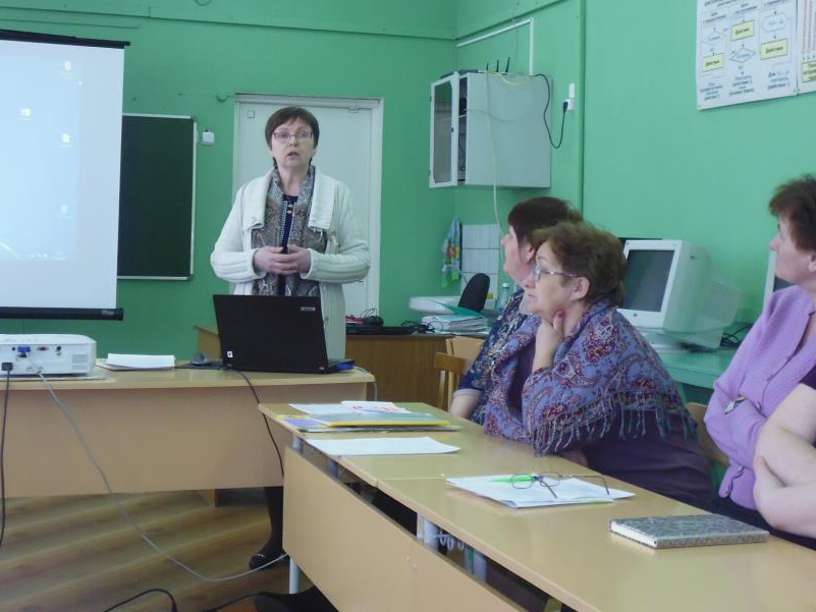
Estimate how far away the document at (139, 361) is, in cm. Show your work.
Edges: (103, 361), (176, 363)
Real size ≈ 22.8 cm
Size in the image = sqrt((176 - 103)^2 + (363 - 361)^2) = 73 px
Focal length ≈ 1390 px
Depth = focal length * real size / size in the image = 1390 * 22.8 / 73 = 434.1 cm
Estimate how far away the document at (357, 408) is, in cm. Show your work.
Edges: (293, 408), (399, 406)
Real size ≈ 27.4 cm
Size in the image = sqrt((399 - 293)^2 + (408 - 406)^2) = 106 px
Depth = focal length * real size / size in the image = 1390 * 27.4 / 106 = 359.3 cm
